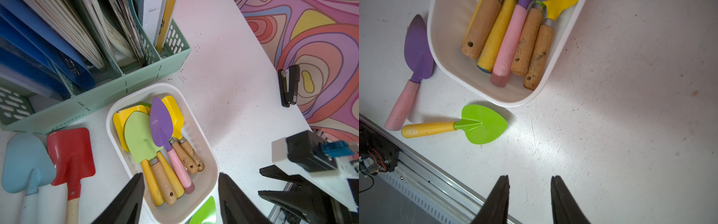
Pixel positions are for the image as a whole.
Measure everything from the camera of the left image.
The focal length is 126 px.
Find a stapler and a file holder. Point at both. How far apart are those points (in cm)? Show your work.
Stapler: at (290, 85), depth ~ 49.1 cm
File holder: at (135, 82), depth ~ 26.9 cm
Difference in the image plane ~ 52.6 cm
Depth difference = 49.1 - 26.9 = 22.2 cm
Distance = sqrt(difference in the image plane**2 + depth difference**2) = sqrt(52.6**2 + 22.2**2) = 57.1 cm
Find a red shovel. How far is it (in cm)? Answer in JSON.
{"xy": [70, 155], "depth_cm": 23.6}
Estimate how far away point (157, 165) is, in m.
0.261
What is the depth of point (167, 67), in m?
0.300
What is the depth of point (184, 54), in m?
0.292
